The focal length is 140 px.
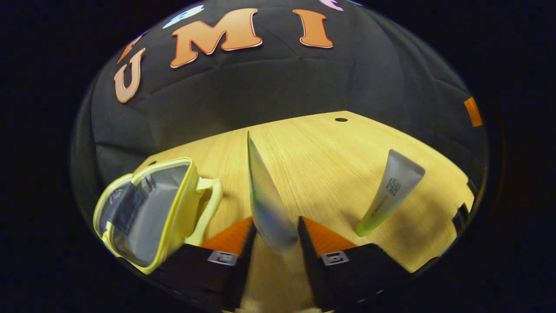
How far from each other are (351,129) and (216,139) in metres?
0.514

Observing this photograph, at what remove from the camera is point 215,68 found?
395 millimetres

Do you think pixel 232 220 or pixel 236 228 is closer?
pixel 236 228

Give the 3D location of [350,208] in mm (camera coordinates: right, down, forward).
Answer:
(108, 83, 172)

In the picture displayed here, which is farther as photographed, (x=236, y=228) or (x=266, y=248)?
(x=266, y=248)

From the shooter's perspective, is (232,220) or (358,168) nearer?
(232,220)

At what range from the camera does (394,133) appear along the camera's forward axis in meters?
0.352

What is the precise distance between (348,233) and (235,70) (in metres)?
0.622

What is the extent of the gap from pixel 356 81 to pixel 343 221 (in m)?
0.739

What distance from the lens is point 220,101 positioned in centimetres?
49.2

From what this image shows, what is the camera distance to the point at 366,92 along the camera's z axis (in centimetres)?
56.4

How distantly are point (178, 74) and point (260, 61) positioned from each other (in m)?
0.351

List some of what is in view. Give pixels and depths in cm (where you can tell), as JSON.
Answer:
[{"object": "skin care tube", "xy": [267, 198]}, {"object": "small yellow suitcase", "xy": [152, 208]}, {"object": "wooden table", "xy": [330, 152], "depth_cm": 31.3}]

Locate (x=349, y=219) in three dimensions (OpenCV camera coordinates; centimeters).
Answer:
(10.1, 9.5, 15.6)

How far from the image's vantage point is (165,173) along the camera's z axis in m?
0.264

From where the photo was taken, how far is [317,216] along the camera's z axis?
17.4 cm

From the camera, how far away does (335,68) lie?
482 mm

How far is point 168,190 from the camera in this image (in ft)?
0.848
